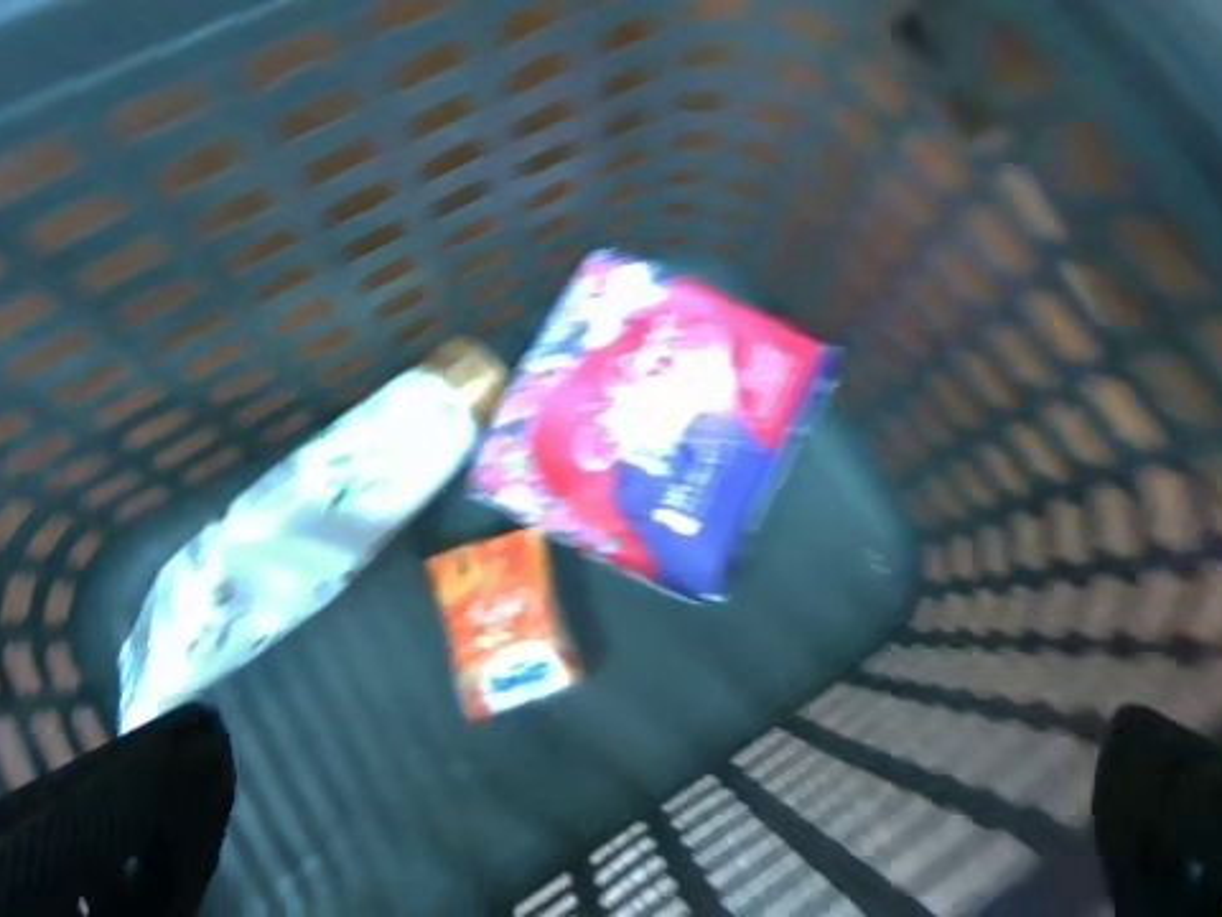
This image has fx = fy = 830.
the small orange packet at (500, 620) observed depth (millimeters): 359
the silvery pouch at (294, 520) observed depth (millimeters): 344
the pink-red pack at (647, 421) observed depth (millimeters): 353
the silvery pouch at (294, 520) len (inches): 8.1
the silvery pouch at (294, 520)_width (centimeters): 5.8
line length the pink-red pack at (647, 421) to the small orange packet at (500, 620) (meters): 0.107
